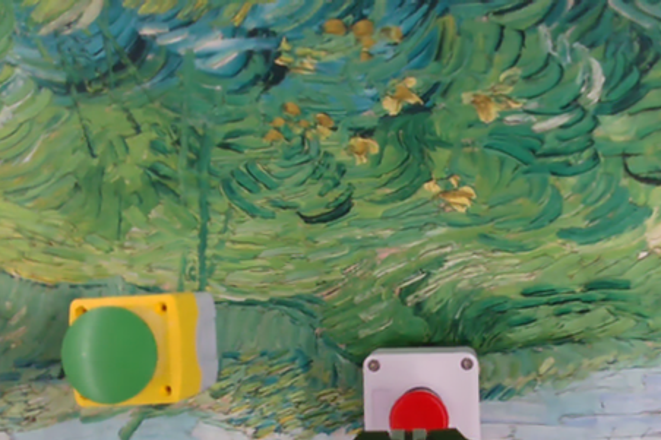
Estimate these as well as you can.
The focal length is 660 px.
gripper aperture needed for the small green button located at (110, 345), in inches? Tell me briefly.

Just about 2.3 inches.

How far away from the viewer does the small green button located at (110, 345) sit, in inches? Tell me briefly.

16.1 inches.

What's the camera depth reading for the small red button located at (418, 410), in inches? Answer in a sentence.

The camera is 14.9 inches from the small red button located at (418, 410).

